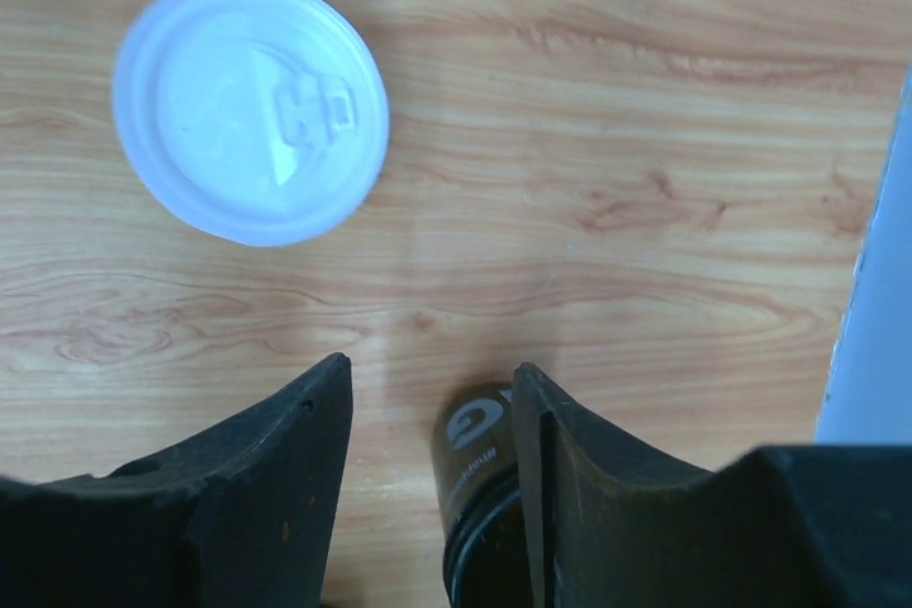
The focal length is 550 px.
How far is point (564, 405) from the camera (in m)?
0.10
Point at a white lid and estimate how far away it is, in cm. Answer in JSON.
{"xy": [253, 114], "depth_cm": 19.8}
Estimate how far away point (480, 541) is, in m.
0.18
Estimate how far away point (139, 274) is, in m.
0.23
